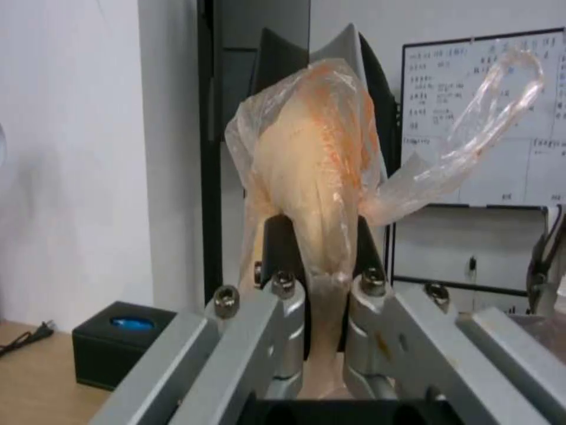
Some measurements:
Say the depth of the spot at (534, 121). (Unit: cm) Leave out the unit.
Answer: 217.4
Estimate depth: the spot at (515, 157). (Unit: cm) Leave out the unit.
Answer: 222.3
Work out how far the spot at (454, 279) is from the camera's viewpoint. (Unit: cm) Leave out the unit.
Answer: 255.2
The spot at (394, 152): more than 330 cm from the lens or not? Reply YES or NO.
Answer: NO
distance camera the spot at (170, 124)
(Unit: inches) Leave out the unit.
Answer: 28.0
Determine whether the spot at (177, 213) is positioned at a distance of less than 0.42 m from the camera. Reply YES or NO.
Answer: NO
